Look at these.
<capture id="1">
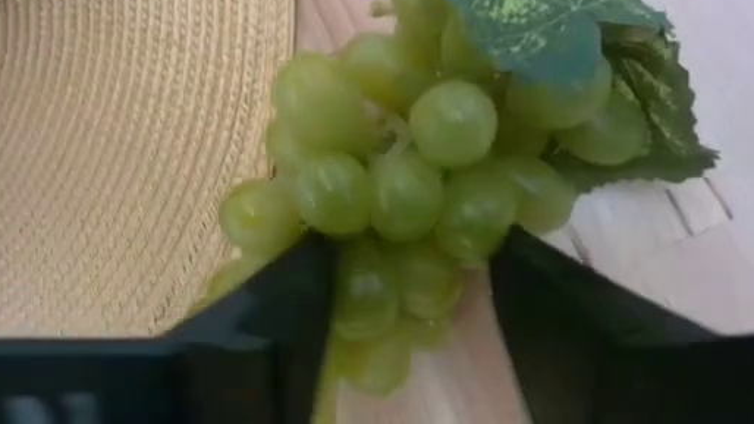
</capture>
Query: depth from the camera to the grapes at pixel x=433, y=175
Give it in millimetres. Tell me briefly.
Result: Approximately 97 mm.
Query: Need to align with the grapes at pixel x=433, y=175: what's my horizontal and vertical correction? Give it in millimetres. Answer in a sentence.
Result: Shift it 3 mm right and 19 mm up.
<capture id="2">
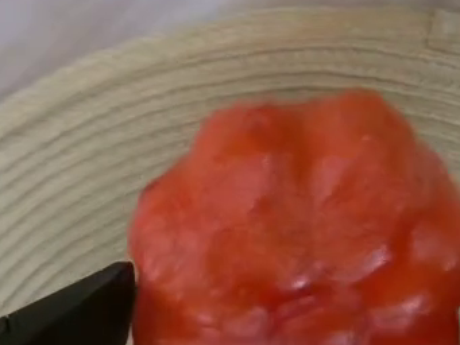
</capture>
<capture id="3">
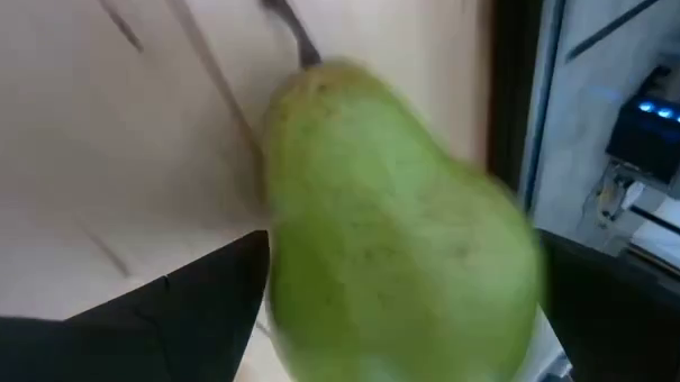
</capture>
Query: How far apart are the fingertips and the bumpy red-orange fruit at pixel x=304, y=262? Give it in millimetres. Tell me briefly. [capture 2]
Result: roughly 32 mm
